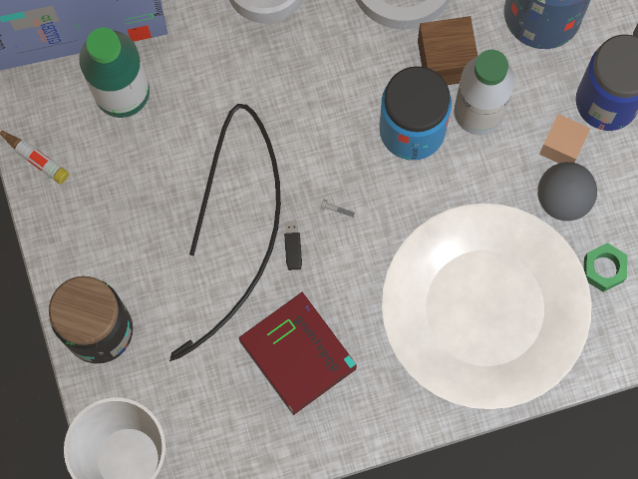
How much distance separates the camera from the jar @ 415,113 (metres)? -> 1.51
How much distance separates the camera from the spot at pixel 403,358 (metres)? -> 1.55
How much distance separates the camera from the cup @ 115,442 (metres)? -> 1.55
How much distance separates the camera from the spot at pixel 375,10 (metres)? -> 1.62
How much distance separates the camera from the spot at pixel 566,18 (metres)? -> 1.55
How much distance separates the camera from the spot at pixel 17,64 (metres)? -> 1.63
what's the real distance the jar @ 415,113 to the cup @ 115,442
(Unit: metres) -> 0.42
